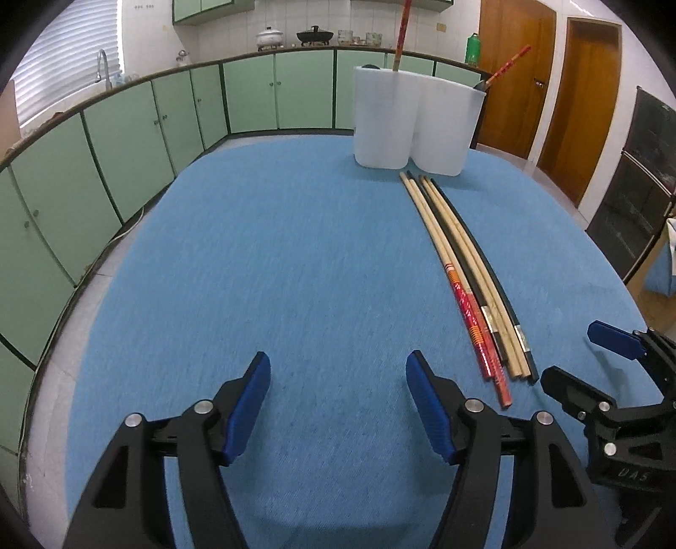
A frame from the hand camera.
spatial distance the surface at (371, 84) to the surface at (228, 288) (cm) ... 23.2
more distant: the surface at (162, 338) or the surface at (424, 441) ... surface at (162, 338)
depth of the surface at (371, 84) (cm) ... 19.9
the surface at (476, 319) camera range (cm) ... 14.6
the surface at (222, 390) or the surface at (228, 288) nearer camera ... surface at (222, 390)
